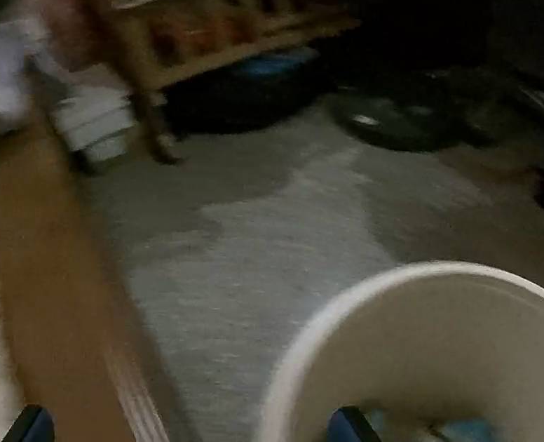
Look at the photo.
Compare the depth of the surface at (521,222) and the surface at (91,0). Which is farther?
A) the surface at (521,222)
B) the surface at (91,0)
B
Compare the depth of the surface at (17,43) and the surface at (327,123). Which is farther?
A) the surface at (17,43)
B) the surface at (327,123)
B
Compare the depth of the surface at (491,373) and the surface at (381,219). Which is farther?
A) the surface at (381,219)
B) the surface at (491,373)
A
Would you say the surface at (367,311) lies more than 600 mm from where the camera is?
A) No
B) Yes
A
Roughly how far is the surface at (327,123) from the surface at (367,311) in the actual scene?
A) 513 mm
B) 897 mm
B
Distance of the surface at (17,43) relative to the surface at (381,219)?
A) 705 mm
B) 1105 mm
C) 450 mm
A
